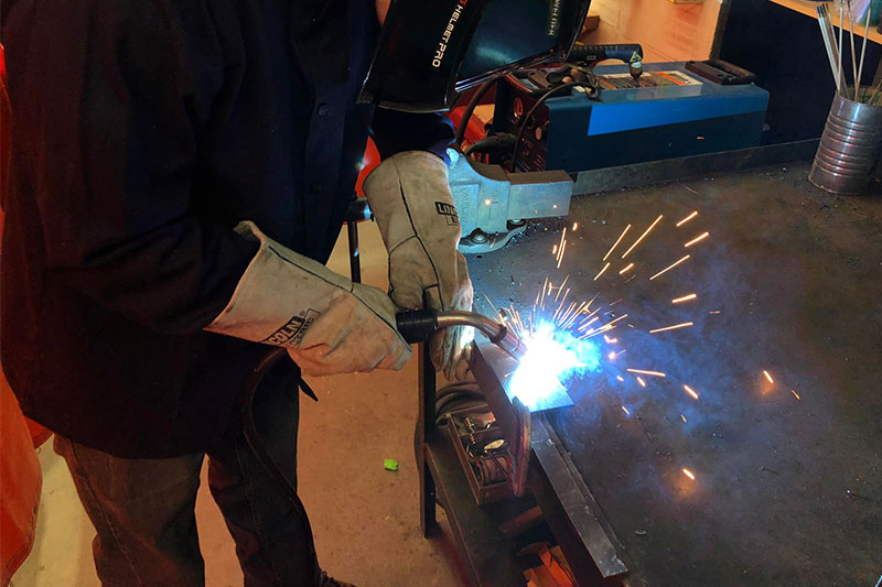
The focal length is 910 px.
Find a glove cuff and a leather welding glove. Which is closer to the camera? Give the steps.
Glove cuff: pixel (277, 294), depth ≈ 102.4 cm
Leather welding glove: pixel (423, 246), depth ≈ 120.0 cm
Compare the depths: 102.4 < 120.0
Answer: glove cuff
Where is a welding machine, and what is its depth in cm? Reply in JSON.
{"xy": [630, 115], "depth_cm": 166.8}
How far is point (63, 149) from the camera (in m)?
0.893
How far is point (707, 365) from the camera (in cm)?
116.9
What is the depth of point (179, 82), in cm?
90.2
